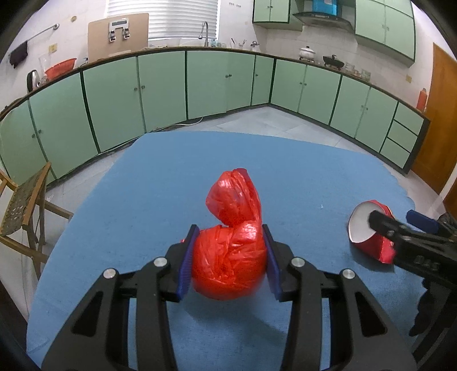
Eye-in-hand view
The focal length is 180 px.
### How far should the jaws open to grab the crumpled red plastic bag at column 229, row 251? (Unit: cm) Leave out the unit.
4.0

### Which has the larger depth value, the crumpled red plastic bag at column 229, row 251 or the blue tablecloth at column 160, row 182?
blue tablecloth

